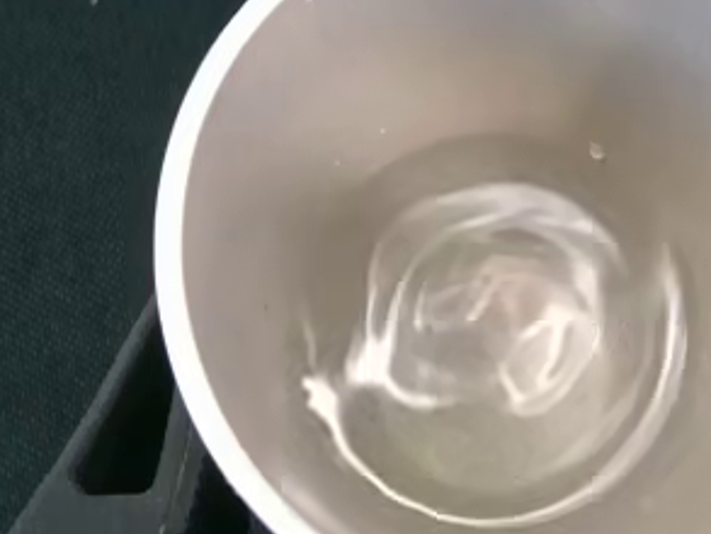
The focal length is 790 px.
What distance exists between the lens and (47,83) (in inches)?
7.61

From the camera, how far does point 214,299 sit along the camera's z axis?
8.4 centimetres

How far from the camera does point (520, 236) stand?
0.410 ft

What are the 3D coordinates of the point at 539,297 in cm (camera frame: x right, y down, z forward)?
(3.0, 0.5, 12.4)

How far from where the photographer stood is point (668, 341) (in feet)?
0.359

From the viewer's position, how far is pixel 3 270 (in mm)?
180

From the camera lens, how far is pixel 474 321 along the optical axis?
126mm

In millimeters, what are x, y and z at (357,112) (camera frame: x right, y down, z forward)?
(1, -20, 103)

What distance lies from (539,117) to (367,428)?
0.176 ft

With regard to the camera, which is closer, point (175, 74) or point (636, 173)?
point (636, 173)

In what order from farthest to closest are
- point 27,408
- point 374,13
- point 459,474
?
point 27,408 → point 459,474 → point 374,13

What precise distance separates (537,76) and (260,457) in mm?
62

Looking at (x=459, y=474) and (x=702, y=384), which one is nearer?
(x=702, y=384)

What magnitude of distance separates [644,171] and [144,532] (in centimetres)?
7.7

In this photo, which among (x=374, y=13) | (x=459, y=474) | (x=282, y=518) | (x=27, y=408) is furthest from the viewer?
(x=27, y=408)

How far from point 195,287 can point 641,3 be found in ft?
0.192

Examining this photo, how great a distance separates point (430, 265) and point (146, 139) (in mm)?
88

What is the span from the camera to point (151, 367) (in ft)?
0.312

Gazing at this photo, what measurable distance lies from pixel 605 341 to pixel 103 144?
0.124 m

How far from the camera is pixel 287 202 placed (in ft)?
0.328

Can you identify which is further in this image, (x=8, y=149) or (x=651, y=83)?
(x=8, y=149)

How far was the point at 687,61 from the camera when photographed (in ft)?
0.293

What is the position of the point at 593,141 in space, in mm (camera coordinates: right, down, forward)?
(34, -18, 109)
